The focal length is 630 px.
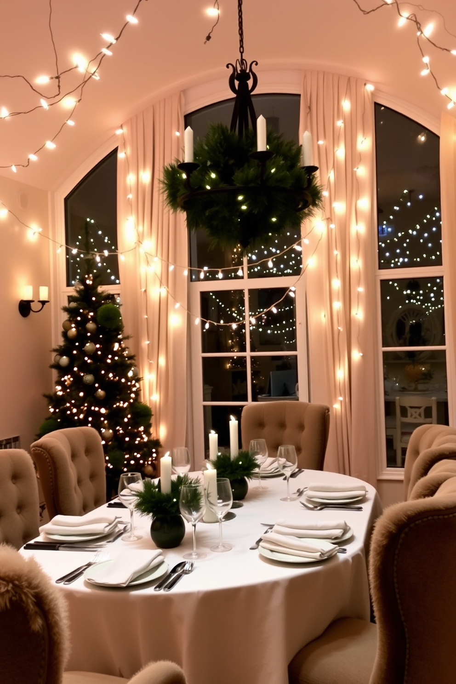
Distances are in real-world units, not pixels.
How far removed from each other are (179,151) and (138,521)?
366 centimetres

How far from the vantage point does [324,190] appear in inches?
194

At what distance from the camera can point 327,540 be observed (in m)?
2.03

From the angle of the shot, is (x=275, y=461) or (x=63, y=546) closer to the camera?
(x=63, y=546)

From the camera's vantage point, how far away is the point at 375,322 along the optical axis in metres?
4.90

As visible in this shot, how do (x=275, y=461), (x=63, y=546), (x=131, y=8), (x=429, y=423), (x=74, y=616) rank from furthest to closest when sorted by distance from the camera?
(x=429, y=423), (x=131, y=8), (x=275, y=461), (x=63, y=546), (x=74, y=616)

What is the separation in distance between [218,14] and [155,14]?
1.38ft

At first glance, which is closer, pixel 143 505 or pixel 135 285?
pixel 143 505

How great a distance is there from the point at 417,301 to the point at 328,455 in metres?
1.37

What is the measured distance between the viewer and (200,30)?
14.4ft

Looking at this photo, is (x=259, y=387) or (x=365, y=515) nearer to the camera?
(x=365, y=515)

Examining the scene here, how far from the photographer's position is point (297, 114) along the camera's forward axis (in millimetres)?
5238

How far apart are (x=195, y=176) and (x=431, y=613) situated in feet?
5.58

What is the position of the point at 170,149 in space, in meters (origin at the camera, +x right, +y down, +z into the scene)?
(-0.49, -1.62, 5.30)

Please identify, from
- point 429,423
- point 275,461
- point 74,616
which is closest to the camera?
point 74,616

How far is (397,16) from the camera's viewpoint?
392 cm

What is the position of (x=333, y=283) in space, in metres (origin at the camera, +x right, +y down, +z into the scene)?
(0.82, -0.45, 4.88)

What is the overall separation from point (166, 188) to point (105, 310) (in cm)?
252

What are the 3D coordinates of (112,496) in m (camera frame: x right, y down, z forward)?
(-0.93, 1.24, 5.06)

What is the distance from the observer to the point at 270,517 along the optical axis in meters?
2.40

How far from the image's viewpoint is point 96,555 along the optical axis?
6.48 feet

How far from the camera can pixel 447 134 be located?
4.58 m

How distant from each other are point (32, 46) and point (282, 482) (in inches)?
123
